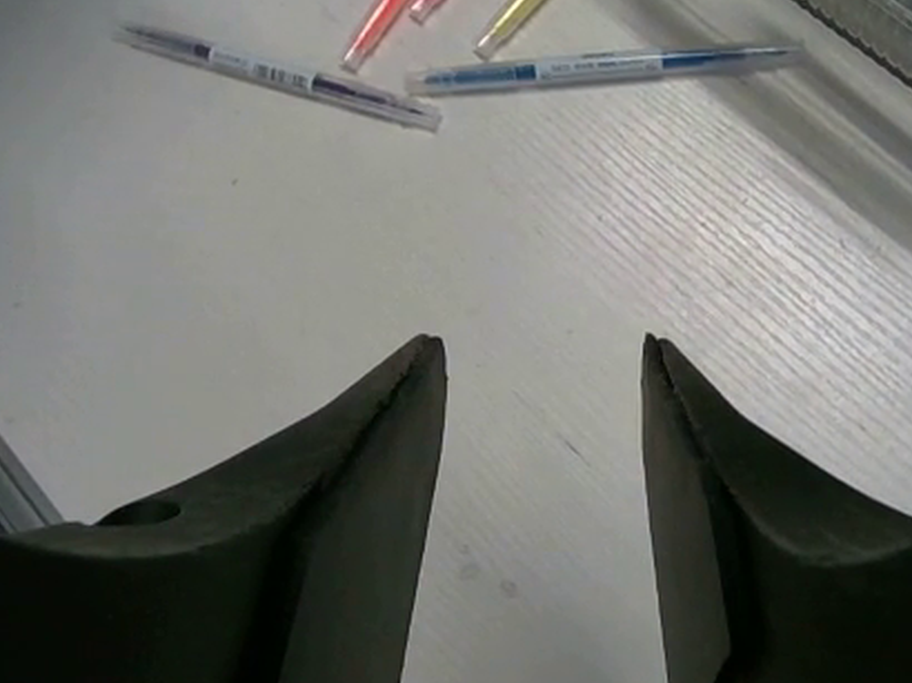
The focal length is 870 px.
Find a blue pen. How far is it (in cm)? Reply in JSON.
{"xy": [639, 65], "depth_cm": 32.8}
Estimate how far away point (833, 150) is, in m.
0.318
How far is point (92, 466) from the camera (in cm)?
33.2
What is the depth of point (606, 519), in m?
0.301
